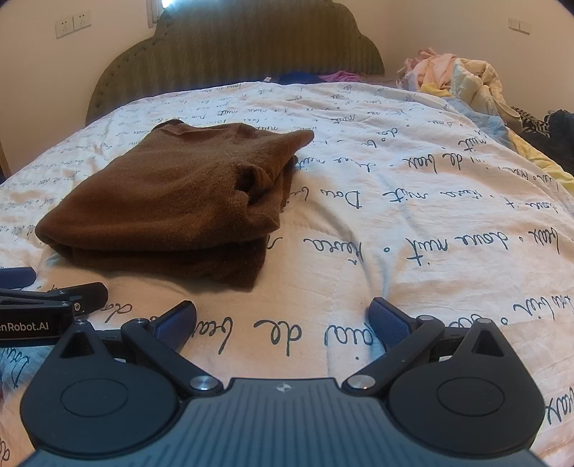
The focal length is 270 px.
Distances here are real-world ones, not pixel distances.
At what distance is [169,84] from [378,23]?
172.8 cm

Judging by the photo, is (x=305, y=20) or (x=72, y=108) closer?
(x=72, y=108)

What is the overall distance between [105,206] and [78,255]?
0.046 m

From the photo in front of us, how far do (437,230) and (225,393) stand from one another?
7.15 inches

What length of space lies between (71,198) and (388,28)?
2.433 m

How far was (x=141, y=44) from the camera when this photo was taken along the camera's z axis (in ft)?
2.656

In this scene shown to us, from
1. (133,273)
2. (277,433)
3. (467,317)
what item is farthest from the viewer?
(133,273)

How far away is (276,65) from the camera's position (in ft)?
4.196

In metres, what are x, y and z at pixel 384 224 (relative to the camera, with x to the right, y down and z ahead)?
(0.074, -0.014, 0.190)

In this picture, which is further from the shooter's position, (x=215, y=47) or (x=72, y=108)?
(x=215, y=47)

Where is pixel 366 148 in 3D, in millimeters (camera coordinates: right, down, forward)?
(99, -115, 302)

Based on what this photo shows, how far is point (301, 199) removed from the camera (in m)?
0.216

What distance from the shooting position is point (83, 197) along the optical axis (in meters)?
0.166

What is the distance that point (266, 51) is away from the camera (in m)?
1.193

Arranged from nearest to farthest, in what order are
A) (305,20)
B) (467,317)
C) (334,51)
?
(467,317)
(305,20)
(334,51)

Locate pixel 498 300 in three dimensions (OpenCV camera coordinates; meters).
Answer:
(0.129, 0.035, 0.121)

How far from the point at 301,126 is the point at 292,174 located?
18.2 centimetres

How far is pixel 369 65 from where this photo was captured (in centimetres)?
168.0

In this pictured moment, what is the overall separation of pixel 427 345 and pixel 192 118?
546mm

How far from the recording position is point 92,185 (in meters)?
0.174

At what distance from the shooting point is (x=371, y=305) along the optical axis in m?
0.132

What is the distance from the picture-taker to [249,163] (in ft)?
0.551

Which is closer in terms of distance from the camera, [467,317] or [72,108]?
[467,317]
